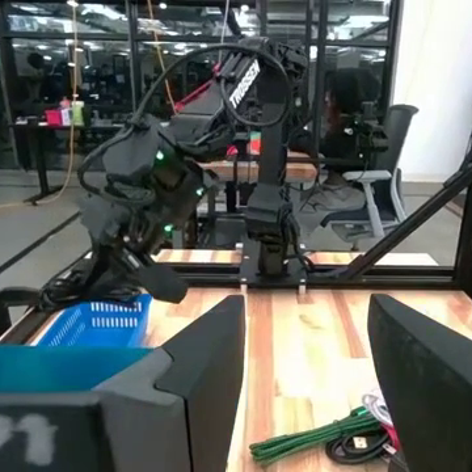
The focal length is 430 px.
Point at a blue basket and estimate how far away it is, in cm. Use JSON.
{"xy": [98, 323], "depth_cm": 64.9}
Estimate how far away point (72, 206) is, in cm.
427.5
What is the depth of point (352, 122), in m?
2.272
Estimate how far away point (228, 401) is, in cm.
8.3
